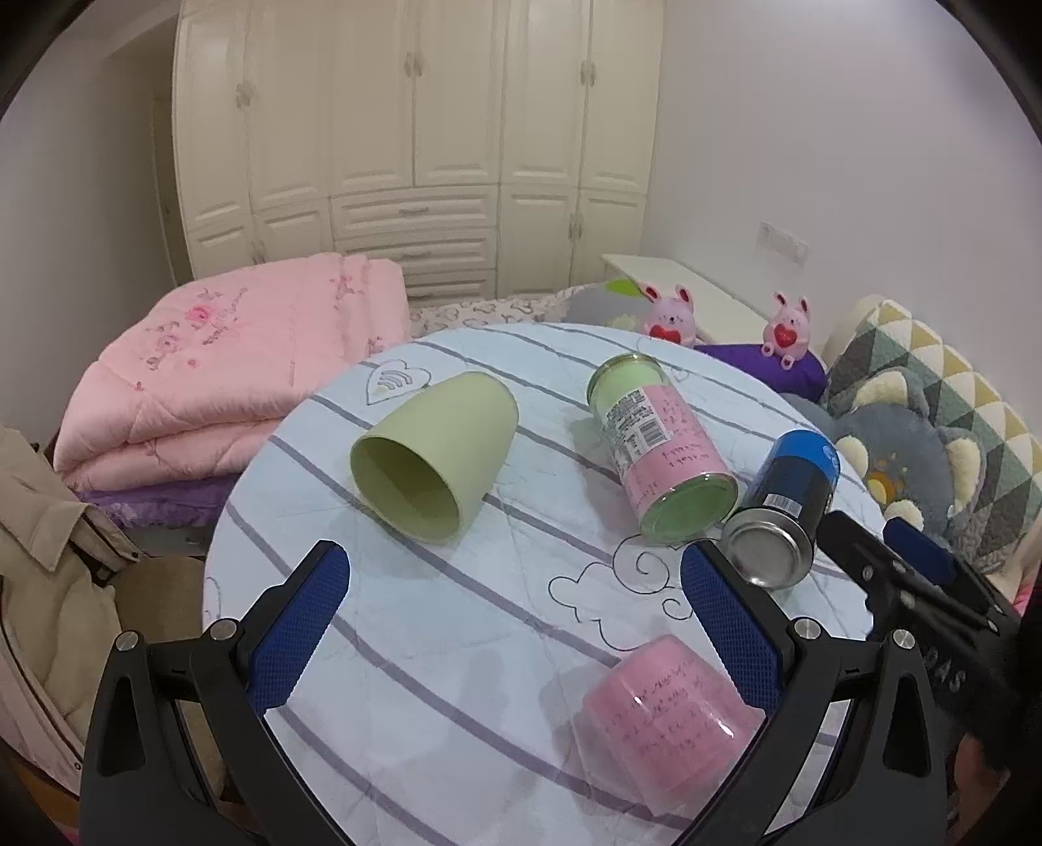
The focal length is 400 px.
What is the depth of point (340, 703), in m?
0.152
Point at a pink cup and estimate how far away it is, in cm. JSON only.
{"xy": [671, 718], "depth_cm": 11.5}
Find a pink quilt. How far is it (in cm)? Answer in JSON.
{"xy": [186, 395], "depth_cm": 59.2}
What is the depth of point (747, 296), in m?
1.295
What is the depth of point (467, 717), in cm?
15.6
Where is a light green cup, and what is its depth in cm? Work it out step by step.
Position in the image: (421, 480)
Endpoints: (377, 512), (515, 401)
Apparent span = sqrt((515 - 377)**2 + (512 - 401)**2) = 177 px
True span ~ 11.8 cm
Depth = focal length * true span / apparent span = 400 * 11.8 / 177 = 26.7 cm
